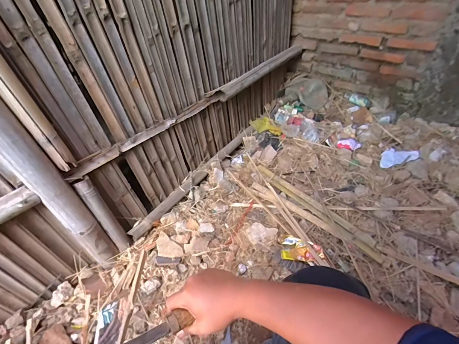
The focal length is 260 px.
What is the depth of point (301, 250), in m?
0.888
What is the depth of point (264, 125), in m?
1.404
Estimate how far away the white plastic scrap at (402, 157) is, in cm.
117.7
